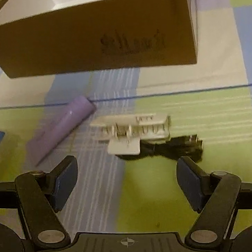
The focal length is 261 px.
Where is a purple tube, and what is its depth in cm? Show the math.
Pixel: (62, 128)
Edges: (50, 120), (66, 138)
Size in pixels = √((66 − 50)² + (138 − 120)²) = 24 px
True size ≈ 3.2 cm
Depth = focal length × true size ÷ size in pixels = 261 × 3.2 ÷ 24 = 34.8 cm
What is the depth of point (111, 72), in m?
0.388
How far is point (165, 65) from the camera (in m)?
0.363
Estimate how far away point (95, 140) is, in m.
0.320
